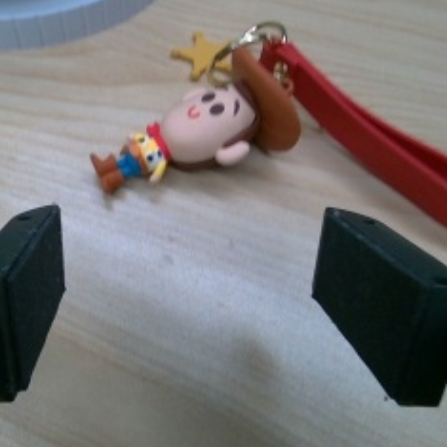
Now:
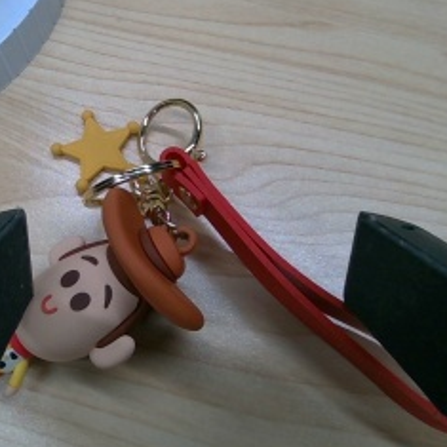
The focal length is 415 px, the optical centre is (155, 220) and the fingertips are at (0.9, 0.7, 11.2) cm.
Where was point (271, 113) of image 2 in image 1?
[332, 46]
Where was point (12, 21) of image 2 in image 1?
out of view
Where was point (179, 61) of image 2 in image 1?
[263, 10]
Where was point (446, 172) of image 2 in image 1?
out of view
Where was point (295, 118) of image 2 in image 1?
[351, 50]
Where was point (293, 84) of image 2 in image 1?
[349, 30]
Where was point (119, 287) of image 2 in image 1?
[244, 104]
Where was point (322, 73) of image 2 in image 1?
[370, 25]
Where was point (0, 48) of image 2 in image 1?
out of view
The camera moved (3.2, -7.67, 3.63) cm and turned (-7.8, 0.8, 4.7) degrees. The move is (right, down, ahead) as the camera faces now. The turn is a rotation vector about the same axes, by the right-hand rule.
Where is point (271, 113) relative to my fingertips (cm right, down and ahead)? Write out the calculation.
In image 1: (332, 46)
Lens distortion: small
Corrected for the turn = (332, 46) rotated by (7.8, -0.8, -4.7) degrees = (320, -39)
Parallax in y = -39 - 113 = -152 px
Pixels from centre = -39 - 220 = -259 px
Depth = (focal length * move down - pixels from centre * move ahead) / parallax = (415 * (-7.67) - (-259) * 3.63) / (-152) = (-3183.05 - (-940.17)) / (-152) = -2242.88 / (-152) = 14.8 cm
Right of the camera = (x - centre x) * depth / focal length = (271 - 155) * 14.8 / 415 = 4.1 cm
Down from the camera = (y - centre y) * depth / focal length = (113 - 220) * 14.8 / 415 = -3.8 cm
Offset = (right, down, depth) - fingertips = (4.1, -3.8, 14.8) - (0.9, 0.7, 11.2) = (3.2, -4.5, 3.6) cm
Between the fingers? no
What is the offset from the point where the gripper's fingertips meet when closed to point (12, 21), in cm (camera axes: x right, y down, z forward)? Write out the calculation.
In image 1: out of view, so can't triangulate
Depth by eye ≈ 14.2 cm
Right of the camera = (x - centre x) * depth / focal length = (12 - 155) * 14.2 / 415 = -4.9 cm
Down from the camera = (y - centre y) * depth / focal length = (21 - 220) * 14.2 / 415 = -6.8 cm
Offset = (right, down, depth) - fingertips = (-4.9, -6.8, 14.2) - (0.9, 0.7, 11.2) = (-5.8, -7.5, 3.0) cm
Between the fingers? no
